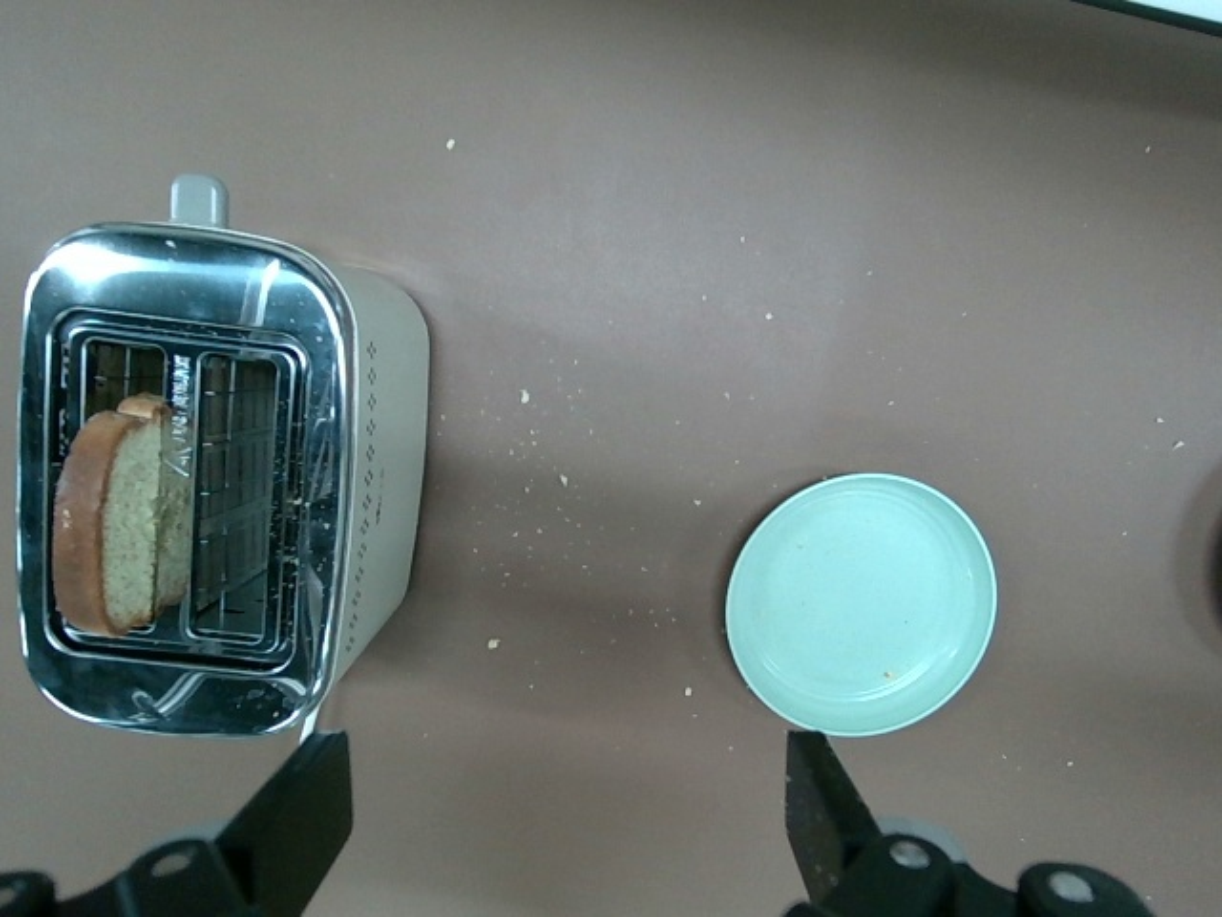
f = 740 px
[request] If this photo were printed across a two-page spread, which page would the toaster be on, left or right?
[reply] Left
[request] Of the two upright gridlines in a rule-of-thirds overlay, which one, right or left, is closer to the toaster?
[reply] Left
